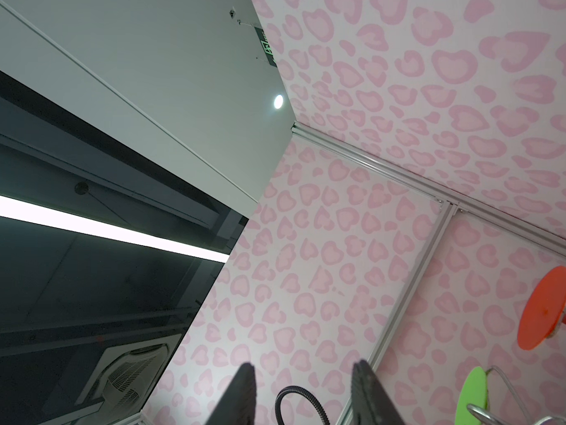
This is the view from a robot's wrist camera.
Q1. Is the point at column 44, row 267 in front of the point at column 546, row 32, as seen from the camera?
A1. No.

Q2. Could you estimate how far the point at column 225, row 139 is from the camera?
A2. 233 cm.

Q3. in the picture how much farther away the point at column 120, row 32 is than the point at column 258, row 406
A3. 65 cm.

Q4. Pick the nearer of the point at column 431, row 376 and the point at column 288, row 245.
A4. The point at column 431, row 376.

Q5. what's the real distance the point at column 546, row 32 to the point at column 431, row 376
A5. 72 cm.

